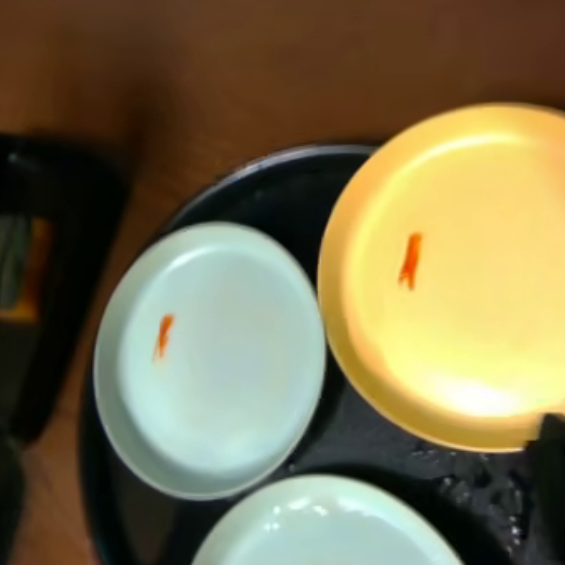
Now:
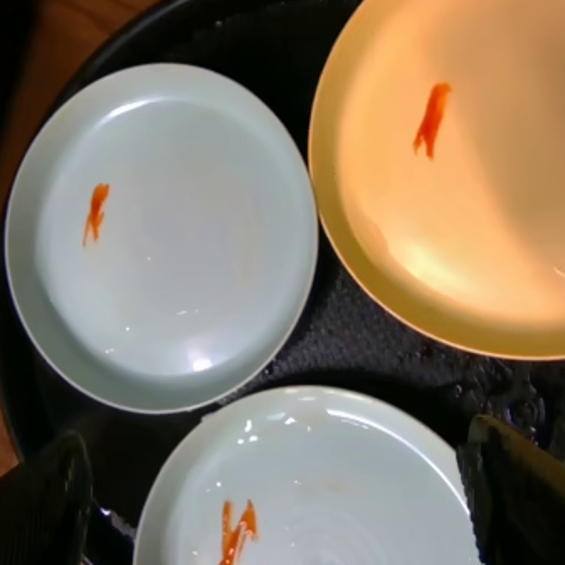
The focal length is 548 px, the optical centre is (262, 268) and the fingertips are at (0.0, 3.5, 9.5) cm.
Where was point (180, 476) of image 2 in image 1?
[218, 558]
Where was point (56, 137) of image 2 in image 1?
[138, 278]
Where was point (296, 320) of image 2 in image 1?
[310, 420]
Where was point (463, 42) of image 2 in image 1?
[429, 203]
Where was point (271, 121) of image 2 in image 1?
[293, 265]
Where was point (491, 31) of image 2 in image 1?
[448, 194]
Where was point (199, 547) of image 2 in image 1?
out of view
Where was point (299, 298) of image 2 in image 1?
[312, 403]
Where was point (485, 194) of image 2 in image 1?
[454, 317]
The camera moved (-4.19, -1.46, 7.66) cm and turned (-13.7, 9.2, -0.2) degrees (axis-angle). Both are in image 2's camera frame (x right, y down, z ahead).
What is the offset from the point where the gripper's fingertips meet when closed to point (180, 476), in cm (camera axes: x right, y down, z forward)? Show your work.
Match in image 1: (218, 558)
Lens distortion: small
Corrected for the turn = (218, 558) rotated by (13.7, -9.2, 0.2) degrees = (134, 411)
Shift in y = 411 − 476 = -65 px
Pixels from centre = 411 − 268 = 143 px
Depth = (focal length × move down − pixels from centre × move ahead) / shift = (548 × (-1.46) − 143 × 7.66) / (-65) = (-800.08 − 1095.38) / (-65) = -1895.46 / (-65) = 29.2 cm
Right of the camera = (x − centre x) × depth / focal length = (180 − 262) × 29.2 / 548 = -4.4 cm
Down from the camera = (y − centre y) × depth / focal length = (476 − 268) × 29.2 / 548 = 11.1 cm
Offset = (right, down, depth) − fingertips = (-4.4, 11.1, 29.2) − (0.0, 3.5, 9.5) = (-4.4, 7.6, 19.7) cm
Would the fingertips close on that exact spot? no
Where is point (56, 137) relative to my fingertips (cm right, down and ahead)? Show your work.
Match in image 1: (138, 278)
Lens distortion: small, but there's too little parallax to triangulate reliably
Depth by eye ≈ 31.1 cm
Right of the camera = (x − centre x) × depth / focal length = (56 − 262) × 31.1 / 548 = -11.7 cm
Down from the camera = (y − centre y) × depth / focal length = (137 − 268) × 31.1 / 548 = -7.4 cm
Offset = (right, down, depth) − fingertips = (-11.7, -7.4, 31.1) − (0.0, 3.5, 9.5) = (-11.7, -10.9, 21.6) cm
Would the fingertips close on that exact spot? no
